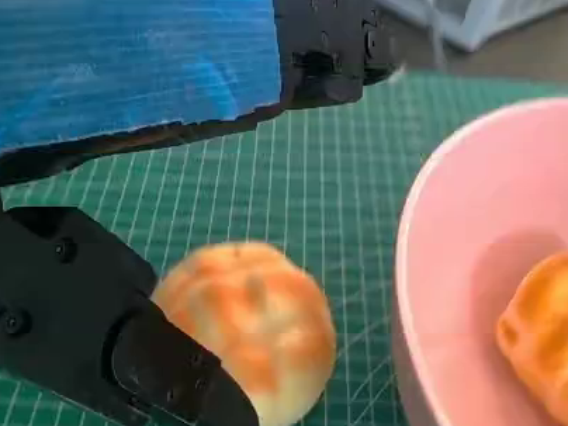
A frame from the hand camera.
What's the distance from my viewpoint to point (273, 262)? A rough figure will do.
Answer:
22 cm
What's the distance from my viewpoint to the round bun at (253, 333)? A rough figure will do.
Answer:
19 cm
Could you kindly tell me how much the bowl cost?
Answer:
I'm sorry, but I can't tell its price from a photo.
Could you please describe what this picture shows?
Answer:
A black gripper with a blue-covered jaw is close to a round, bun-like item on a green gridded mat, beside a pink bowl holding an orange, lumpy object.
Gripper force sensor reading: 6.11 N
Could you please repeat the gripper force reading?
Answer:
6.11 N
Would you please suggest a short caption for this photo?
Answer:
Gripper near a bun-like item and pink bowl
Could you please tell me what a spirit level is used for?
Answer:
It is used to check whether a surface is level or plumb.
